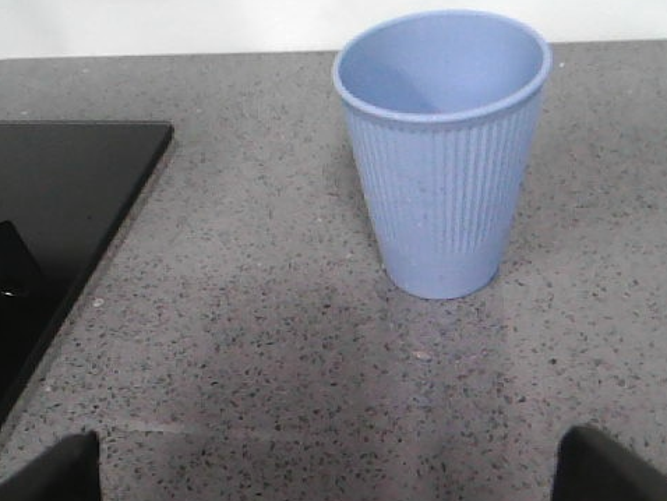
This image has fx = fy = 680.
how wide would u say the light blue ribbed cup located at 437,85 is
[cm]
Roughly 7.1cm.
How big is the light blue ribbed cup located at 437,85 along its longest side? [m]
It's about 0.118m long.
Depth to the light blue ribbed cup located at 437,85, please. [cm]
The light blue ribbed cup located at 437,85 sits about 30.5cm away.
